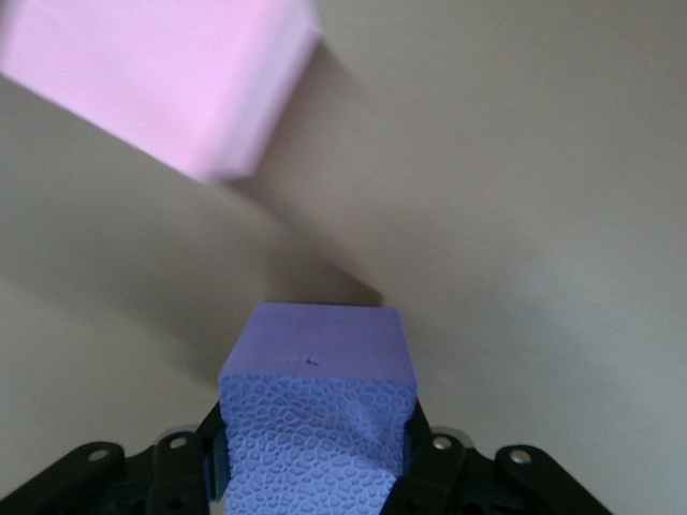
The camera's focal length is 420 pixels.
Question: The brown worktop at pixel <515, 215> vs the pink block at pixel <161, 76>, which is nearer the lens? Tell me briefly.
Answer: The pink block, I think.

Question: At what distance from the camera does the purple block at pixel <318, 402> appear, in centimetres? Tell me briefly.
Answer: Approximately 11.8 cm.

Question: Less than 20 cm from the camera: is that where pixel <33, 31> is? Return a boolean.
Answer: true

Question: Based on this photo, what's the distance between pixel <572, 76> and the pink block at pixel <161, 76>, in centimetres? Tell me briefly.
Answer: My estimate is 15.4 cm.

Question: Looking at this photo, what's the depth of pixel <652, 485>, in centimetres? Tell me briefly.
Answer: About 21.3 cm from the camera.

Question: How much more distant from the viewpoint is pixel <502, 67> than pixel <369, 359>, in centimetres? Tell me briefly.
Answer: About 3.8 cm.

